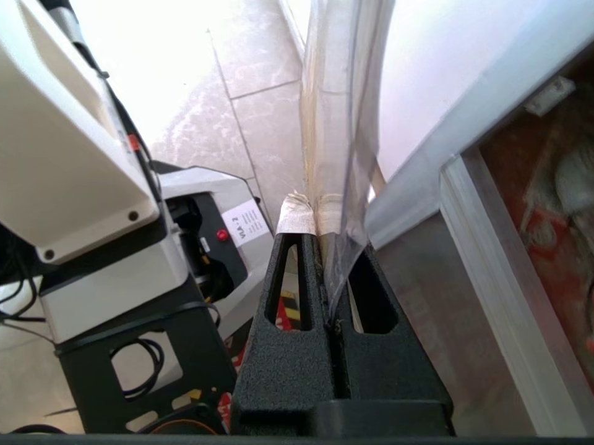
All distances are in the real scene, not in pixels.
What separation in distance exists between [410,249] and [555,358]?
0.204 m

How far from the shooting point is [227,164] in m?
1.391

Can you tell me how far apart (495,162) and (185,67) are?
4.497 ft

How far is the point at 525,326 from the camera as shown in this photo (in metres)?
0.344

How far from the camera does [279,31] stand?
60.22 inches

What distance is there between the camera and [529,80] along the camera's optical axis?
252mm

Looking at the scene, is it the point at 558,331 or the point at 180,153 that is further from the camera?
the point at 180,153

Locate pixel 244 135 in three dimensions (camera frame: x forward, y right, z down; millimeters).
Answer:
(1423, -191, -311)

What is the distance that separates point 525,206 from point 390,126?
591 mm

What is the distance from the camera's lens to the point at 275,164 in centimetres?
139.9

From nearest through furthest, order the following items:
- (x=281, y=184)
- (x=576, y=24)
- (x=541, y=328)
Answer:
1. (x=576, y=24)
2. (x=541, y=328)
3. (x=281, y=184)

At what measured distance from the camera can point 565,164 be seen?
343mm

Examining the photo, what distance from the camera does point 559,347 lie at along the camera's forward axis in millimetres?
342

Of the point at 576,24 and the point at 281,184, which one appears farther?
the point at 281,184

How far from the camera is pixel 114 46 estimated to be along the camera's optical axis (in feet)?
4.924

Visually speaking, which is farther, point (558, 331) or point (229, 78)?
point (229, 78)

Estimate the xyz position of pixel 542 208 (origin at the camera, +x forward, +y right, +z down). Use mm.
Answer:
(370, 221, -13)

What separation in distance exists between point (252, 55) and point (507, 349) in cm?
140.3

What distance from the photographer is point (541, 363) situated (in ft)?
1.110

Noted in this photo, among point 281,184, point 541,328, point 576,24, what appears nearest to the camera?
point 576,24

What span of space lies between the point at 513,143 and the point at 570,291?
140 mm

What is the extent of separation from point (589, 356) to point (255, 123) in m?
1.258

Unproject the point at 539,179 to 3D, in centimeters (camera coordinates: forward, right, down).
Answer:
(36.8, 21.6, -3.9)
